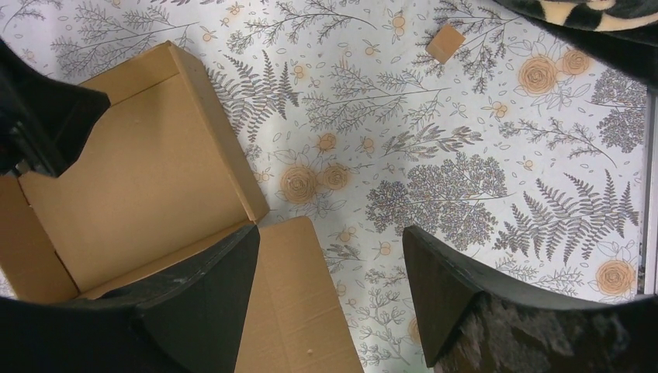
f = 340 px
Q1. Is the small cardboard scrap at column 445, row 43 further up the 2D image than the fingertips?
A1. Yes.

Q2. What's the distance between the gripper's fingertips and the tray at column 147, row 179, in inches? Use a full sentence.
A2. The distance separating the tray at column 147, row 179 from the fingertips is 12.4 in.

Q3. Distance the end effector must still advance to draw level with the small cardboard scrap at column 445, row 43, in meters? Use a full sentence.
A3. Projected onto the approach axis, the distance from the fingertips to the small cardboard scrap at column 445, row 43 comes to 0.240 m.

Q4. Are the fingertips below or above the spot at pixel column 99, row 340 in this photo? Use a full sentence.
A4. In the photo, the fingertips are above the spot at pixel column 99, row 340.

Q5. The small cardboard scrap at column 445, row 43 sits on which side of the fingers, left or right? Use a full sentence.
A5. Measured against the claw, the small cardboard scrap at column 445, row 43 lies right.

